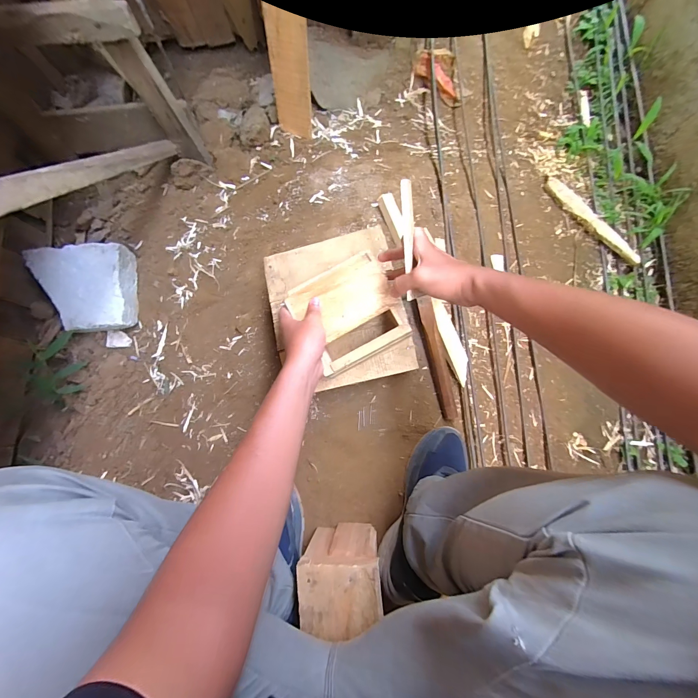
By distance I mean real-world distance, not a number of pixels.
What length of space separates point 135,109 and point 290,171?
0.368 m

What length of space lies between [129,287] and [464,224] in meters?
0.823

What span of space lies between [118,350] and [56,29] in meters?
0.587

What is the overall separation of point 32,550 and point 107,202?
915mm

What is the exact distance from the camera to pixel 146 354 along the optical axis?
755 mm

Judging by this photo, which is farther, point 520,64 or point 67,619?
point 520,64

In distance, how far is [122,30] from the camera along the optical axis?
549mm

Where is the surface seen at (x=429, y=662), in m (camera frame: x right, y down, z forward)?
(0.069, 0.268, 0.269)

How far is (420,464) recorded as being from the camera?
0.578 metres

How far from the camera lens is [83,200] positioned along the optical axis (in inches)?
34.05

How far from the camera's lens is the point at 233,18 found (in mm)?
845

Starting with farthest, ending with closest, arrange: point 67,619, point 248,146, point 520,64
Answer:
point 520,64 > point 248,146 > point 67,619

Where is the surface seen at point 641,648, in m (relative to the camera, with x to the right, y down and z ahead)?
(0.144, 0.148, 0.155)

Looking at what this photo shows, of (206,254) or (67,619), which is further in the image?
(206,254)

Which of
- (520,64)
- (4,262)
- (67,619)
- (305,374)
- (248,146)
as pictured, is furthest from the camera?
(520,64)

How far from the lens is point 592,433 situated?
656 millimetres

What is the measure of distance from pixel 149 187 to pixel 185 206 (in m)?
0.147

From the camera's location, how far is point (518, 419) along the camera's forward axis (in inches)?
25.96

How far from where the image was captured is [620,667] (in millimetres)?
157

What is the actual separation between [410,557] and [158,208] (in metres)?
0.977

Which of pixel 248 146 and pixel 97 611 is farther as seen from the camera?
pixel 248 146

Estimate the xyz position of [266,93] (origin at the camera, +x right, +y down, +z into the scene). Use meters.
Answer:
(-0.234, -0.724, 0.889)

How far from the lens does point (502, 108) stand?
35.19 inches
